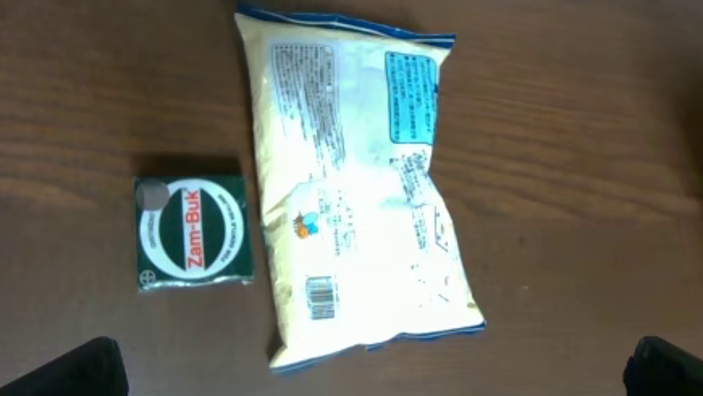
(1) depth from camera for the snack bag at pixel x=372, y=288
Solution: 31 centimeters.
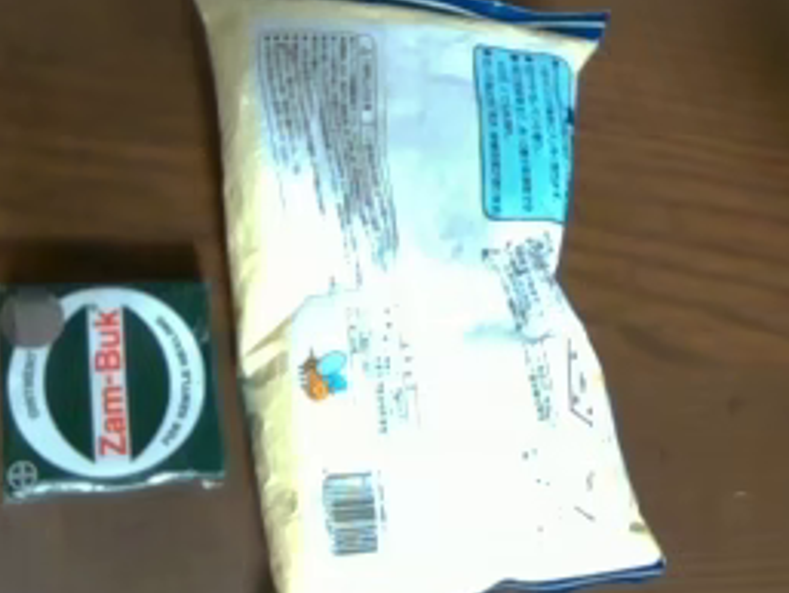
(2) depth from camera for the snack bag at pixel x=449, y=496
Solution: 31 centimeters.
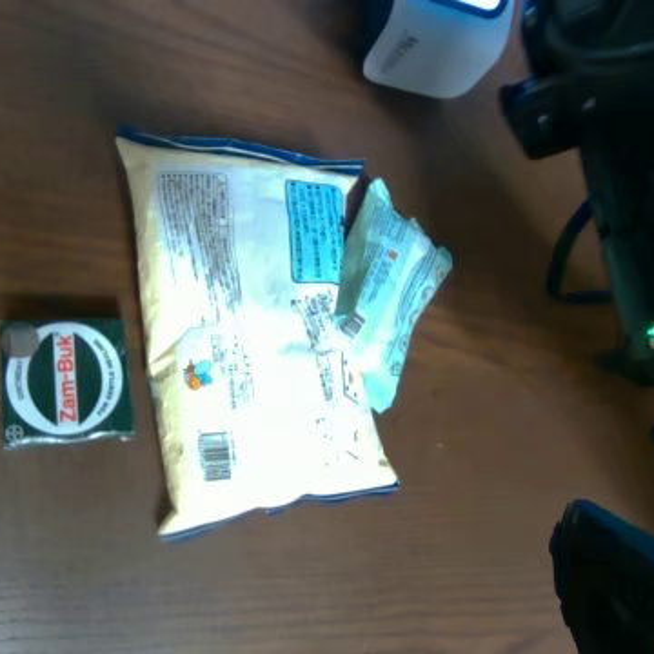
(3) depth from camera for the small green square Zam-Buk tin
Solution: 29 centimeters.
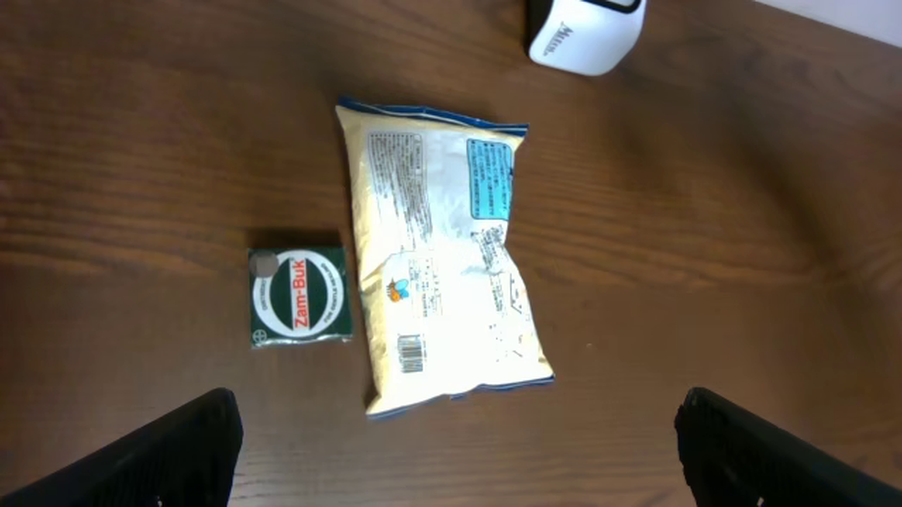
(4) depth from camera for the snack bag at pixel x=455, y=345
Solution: 31 centimeters.
